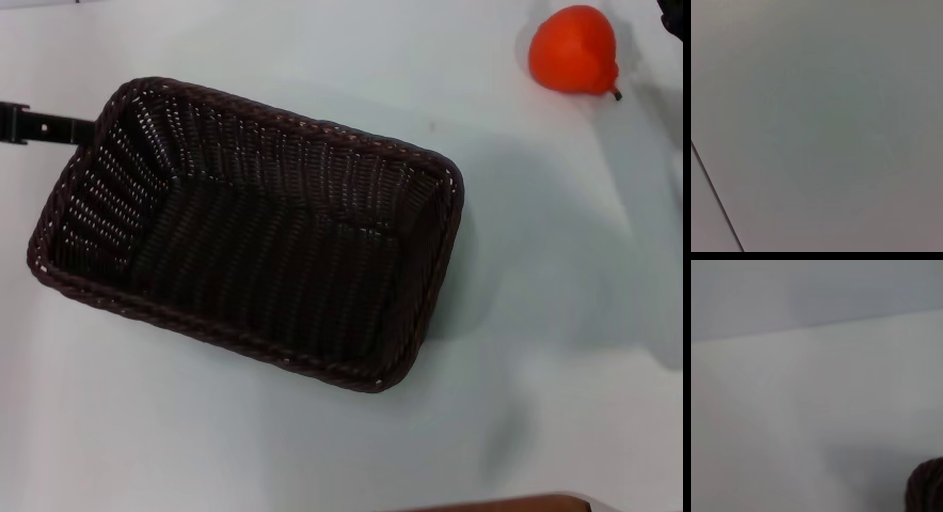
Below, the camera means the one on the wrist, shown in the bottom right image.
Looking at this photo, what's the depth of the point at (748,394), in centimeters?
40 centimeters.
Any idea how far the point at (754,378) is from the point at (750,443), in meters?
0.07 meters.
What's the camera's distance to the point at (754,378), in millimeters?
418 millimeters.
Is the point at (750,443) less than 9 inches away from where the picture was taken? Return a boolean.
False
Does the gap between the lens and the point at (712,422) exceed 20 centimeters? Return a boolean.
True
